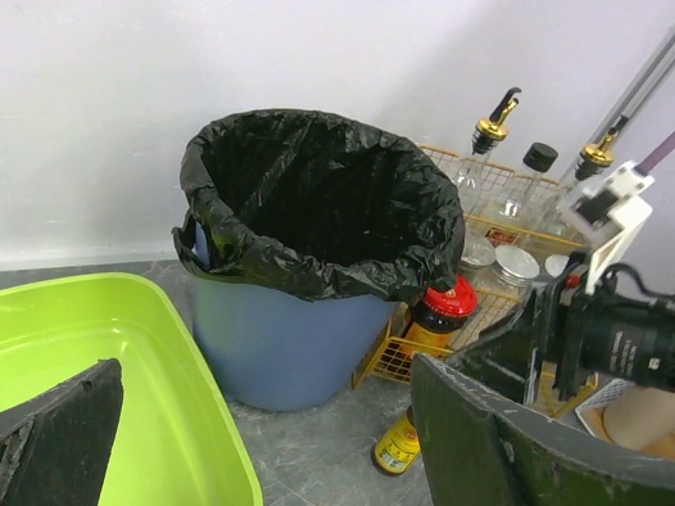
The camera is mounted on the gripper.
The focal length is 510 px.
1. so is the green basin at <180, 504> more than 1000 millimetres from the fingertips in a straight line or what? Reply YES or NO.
NO.
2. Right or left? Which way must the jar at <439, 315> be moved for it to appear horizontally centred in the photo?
Left.
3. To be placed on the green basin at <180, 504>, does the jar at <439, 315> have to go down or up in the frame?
Down.
